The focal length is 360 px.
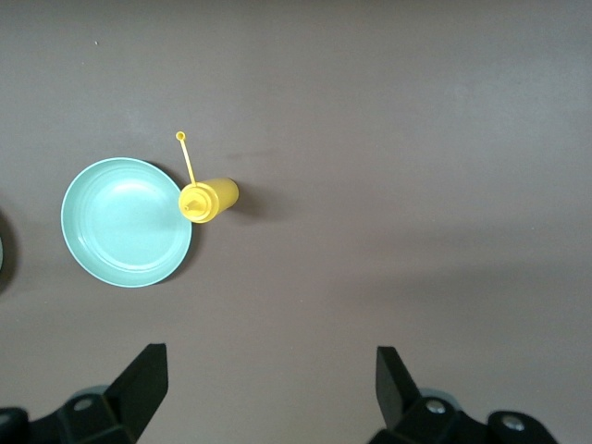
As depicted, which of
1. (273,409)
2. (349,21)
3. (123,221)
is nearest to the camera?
(349,21)

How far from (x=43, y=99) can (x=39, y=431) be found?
0.586 m

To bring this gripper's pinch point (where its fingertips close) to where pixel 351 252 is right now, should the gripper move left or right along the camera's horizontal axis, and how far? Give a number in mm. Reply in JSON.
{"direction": "right", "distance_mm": 95}

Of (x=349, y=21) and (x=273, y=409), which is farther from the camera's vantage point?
(x=273, y=409)

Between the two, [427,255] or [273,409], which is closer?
[427,255]

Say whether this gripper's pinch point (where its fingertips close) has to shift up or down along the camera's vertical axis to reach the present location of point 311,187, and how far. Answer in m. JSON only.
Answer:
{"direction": "up", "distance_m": 0.115}

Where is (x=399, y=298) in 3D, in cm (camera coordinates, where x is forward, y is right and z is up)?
(57.4, 16.2, -12.0)

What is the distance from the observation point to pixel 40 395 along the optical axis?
612 mm

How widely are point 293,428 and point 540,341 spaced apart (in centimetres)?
43.8

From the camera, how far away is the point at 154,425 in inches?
24.35

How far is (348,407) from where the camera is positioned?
0.607m

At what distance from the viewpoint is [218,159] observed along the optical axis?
543 millimetres

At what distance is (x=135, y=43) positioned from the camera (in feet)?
1.701

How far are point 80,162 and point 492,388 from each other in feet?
2.498

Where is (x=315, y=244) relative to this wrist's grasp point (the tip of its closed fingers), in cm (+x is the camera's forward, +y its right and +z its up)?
(39.8, 3.8, 2.7)

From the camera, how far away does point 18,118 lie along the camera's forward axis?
53.8 centimetres

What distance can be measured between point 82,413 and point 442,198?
1.758ft

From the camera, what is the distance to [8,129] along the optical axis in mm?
541

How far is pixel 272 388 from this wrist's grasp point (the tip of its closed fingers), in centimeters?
49.2

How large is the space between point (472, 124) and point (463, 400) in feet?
1.491

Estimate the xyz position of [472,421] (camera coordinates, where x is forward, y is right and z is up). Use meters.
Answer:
(0.106, 0.052, -0.059)

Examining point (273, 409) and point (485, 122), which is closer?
point (485, 122)

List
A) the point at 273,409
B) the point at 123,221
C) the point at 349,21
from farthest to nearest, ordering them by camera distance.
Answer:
the point at 273,409, the point at 123,221, the point at 349,21

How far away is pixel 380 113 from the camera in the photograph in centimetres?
52.8

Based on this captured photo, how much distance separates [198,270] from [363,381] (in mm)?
330

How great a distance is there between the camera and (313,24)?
1.675 ft

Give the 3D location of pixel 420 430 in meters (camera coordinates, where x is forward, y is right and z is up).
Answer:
(0.094, 0.032, -0.055)
